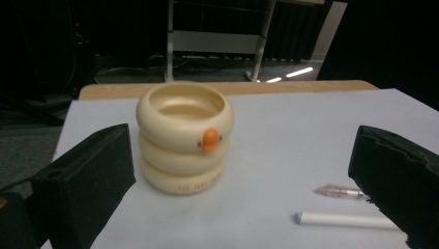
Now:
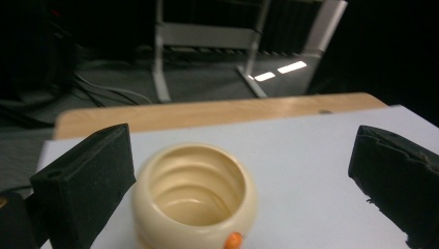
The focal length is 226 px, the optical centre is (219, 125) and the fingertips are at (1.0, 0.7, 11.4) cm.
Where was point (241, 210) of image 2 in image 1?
[219, 116]
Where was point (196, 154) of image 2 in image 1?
[187, 94]
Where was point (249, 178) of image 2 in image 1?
[227, 101]
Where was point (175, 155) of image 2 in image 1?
[170, 93]
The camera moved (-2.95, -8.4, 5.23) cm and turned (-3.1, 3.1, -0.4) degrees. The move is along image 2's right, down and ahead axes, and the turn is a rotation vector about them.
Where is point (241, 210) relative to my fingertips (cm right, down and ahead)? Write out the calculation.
In image 1: (219, 116)
Lens distortion: small
With the camera's turn undone = (219, 116) rotated by (3.1, -3.1, 0.4) degrees = (207, 104)
Disparity in y = 104 - 210 = -106 px
Pixels from centre = 104 - 125 = -21 px
Depth = (focal length * move down - pixels from centre * move ahead) / disparity = (226 * (-8.4) - (-21) * 5.23) / (-106) = (-1898.4 - (-109.83)) / (-106) = -1788.57 / (-106) = 16.9 cm
Right of the camera = (x - centre x) * depth / focal length = (241 - 219) * 16.9 / 226 = 1.6 cm
Down from the camera = (y - centre y) * depth / focal length = (210 - 125) * 16.9 / 226 = 6.4 cm
Offset = (right, down, depth) - fingertips = (1.6, 6.4, 16.9) - (1.0, 0.7, 11.4) = (0.6, 5.7, 5.5) cm
Between the fingers? no
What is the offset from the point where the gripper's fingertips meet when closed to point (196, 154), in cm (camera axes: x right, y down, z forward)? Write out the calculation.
In image 1: (187, 94)
Lens distortion: small
With the camera's turn undone = (187, 94) rotated by (3.1, -3.1, 0.4) degrees = (174, 81)
Disparity in y = 81 - 154 = -73 px
Pixels from centre = 81 - 125 = -44 px
Depth = (focal length * move down - pixels from centre * move ahead) / disparity = (226 * (-8.4) - (-44) * 5.23) / (-73) = (-1898.4 - (-230.12)) / (-73) = -1668.28 / (-73) = 22.9 cm
Right of the camera = (x - centre x) * depth / focal length = (196 - 219) * 22.9 / 226 = -2.3 cm
Down from the camera = (y - centre y) * depth / focal length = (154 - 125) * 22.9 / 226 = 2.9 cm
Offset = (right, down, depth) - fingertips = (-2.3, 2.9, 22.9) - (1.0, 0.7, 11.4) = (-3.3, 2.2, 11.5) cm
Between the fingers? no
